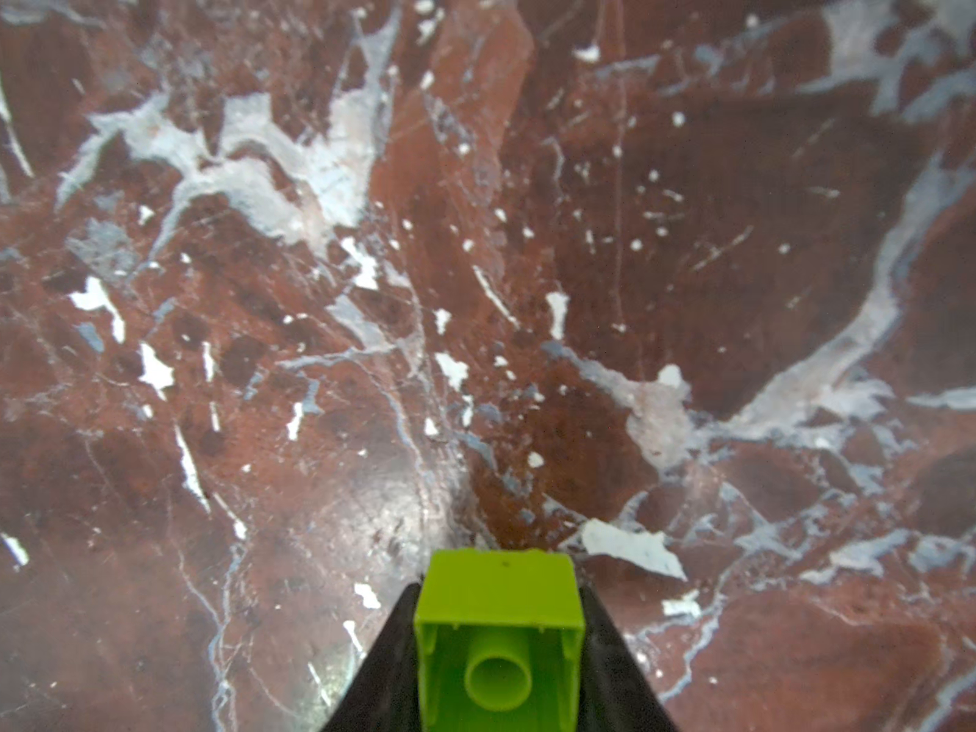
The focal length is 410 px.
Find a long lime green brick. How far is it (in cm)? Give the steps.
Location: (498, 613)
Edge pixels: (416, 640), (582, 640)
Apparent span = 582 - 416 = 166 px
Actual span: about 3.1 cm
Distance from the camera = focal length * actual span / apparent span = 410 * 3.1 / 166 = 7.7 cm
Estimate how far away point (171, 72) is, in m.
0.096
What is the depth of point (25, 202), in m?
0.107
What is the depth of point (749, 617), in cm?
10.4
